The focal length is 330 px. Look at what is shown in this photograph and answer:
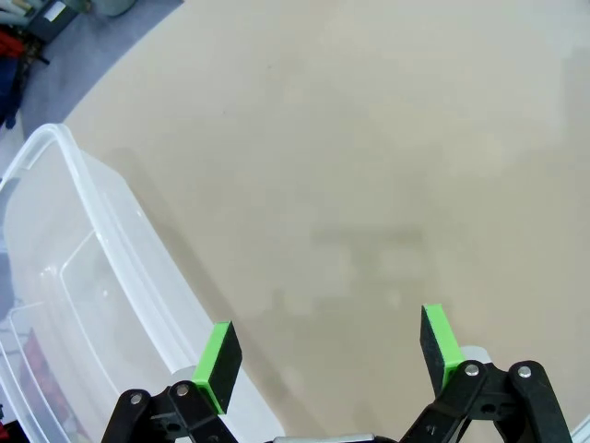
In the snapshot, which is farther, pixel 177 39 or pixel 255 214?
pixel 177 39

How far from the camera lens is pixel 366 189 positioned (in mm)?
244

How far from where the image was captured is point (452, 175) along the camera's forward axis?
232 mm

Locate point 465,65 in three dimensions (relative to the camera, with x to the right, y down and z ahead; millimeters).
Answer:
(146, -138, 238)

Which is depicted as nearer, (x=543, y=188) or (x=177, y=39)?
(x=543, y=188)

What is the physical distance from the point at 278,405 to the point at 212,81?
287 mm

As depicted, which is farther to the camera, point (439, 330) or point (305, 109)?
point (305, 109)

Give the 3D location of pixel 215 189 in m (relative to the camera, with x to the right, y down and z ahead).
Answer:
(-0.066, -0.030, 0.270)

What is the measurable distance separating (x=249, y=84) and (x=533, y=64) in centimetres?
26.4

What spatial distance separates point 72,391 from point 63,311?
95 mm

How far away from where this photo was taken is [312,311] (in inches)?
9.53

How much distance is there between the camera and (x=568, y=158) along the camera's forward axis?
211mm

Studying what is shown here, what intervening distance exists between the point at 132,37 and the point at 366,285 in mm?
1595

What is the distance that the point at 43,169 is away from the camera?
1.068ft

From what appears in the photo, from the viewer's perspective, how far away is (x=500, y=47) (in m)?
0.232

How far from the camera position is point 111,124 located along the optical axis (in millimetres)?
307

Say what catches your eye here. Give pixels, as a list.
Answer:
- clear box (111,230)

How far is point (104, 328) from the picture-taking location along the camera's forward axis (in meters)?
0.282
